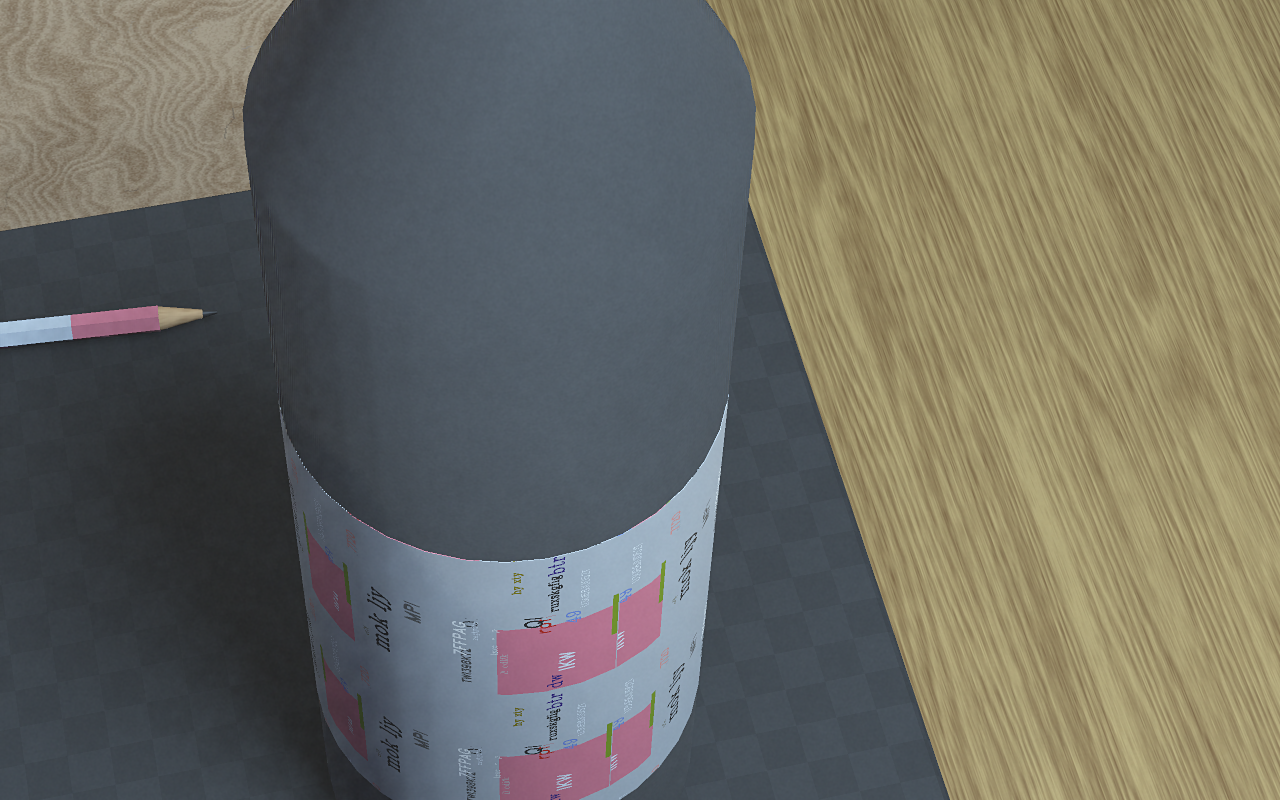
estimated 3D distance, pixel <218, 132> to pixel <1232, 121>: 74 cm
pixel <218, 132> depth: 120 cm
lens-to-pixel <589, 656> distance: 55 cm
camera depth of pixel <588, 582>: 52 cm
